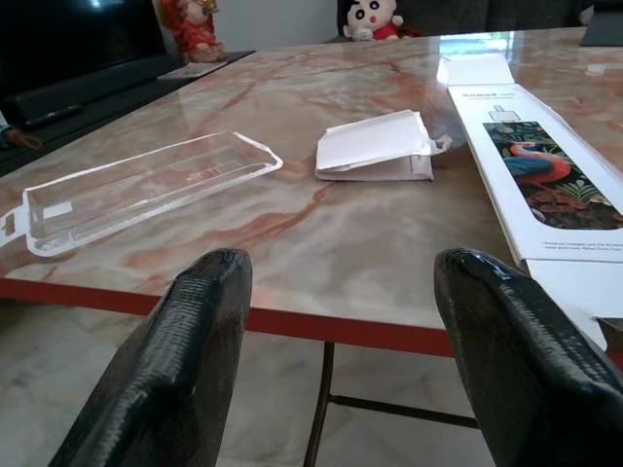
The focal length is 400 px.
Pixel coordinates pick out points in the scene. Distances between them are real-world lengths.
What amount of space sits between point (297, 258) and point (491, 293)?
160mm

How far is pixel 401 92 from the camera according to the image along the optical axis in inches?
19.39

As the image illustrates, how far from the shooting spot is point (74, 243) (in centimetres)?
25.1

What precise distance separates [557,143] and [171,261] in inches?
9.73

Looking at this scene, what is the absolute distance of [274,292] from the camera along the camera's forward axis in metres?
0.20

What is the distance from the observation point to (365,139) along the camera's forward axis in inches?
12.35

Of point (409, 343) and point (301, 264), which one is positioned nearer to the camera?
point (409, 343)

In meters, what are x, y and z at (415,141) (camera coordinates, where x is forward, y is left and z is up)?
(0.290, -0.075, 0.068)

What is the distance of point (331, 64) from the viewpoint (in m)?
0.69

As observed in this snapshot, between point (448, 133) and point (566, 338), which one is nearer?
point (566, 338)

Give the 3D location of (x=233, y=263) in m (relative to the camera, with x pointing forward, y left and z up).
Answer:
(0.089, 0.018, -0.007)

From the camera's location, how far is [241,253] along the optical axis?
9.9 cm

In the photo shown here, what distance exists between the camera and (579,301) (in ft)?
0.45

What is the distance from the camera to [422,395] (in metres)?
0.91

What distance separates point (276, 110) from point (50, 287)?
33.0 cm

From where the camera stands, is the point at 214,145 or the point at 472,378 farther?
the point at 214,145

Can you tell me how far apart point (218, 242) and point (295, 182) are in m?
0.09

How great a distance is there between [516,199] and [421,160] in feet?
0.34

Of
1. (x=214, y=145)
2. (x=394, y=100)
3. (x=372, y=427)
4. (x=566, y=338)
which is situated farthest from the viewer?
(x=372, y=427)

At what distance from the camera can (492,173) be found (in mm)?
215

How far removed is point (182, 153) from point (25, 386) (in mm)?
1042

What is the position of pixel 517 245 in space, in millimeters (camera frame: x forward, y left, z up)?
(164, -85, -5)

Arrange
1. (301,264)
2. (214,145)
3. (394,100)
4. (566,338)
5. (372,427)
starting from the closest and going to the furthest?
(566,338) < (301,264) < (214,145) < (394,100) < (372,427)
